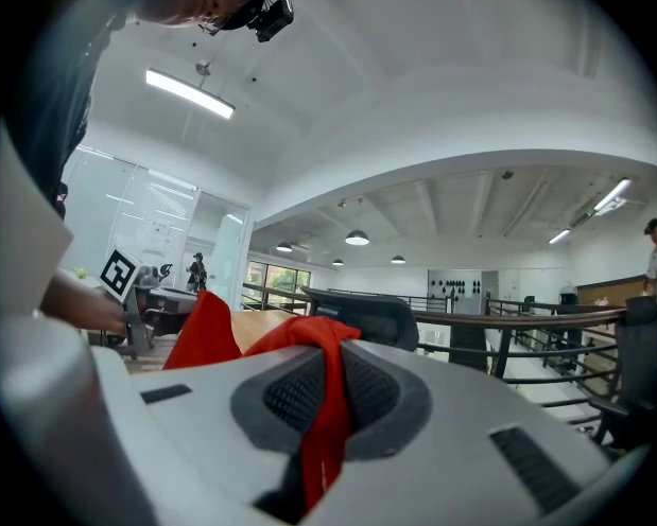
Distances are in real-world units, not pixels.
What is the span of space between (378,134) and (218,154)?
2907mm

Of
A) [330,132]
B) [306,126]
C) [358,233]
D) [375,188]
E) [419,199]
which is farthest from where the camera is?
[419,199]

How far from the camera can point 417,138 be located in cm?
117.5

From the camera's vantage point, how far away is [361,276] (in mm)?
7596

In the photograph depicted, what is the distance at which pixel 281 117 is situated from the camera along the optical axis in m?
2.106

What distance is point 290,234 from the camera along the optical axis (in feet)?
22.143

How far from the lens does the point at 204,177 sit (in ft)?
7.363

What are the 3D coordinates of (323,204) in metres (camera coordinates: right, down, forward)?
(-0.075, -0.803, 2.094)

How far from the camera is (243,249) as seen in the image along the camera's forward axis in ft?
9.319

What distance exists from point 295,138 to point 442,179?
3544 millimetres

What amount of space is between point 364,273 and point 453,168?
6.650m

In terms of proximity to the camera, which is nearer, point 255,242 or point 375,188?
point 375,188

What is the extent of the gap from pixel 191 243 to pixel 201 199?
0.778 metres

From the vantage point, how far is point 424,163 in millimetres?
1116

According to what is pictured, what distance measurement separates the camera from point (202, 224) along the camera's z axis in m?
2.399

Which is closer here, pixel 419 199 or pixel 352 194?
pixel 352 194

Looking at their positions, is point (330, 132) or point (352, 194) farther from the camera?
point (330, 132)

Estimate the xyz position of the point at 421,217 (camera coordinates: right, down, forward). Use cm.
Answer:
(335.1, -162.1, 510.7)

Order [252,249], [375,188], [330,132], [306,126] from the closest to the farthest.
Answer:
1. [375,188]
2. [330,132]
3. [306,126]
4. [252,249]

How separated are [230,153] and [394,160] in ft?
10.241

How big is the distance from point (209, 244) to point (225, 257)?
38.6 centimetres

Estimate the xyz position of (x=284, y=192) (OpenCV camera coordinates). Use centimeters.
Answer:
(-75.2, -120.7, 255.7)

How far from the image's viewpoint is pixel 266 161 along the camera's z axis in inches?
123.25
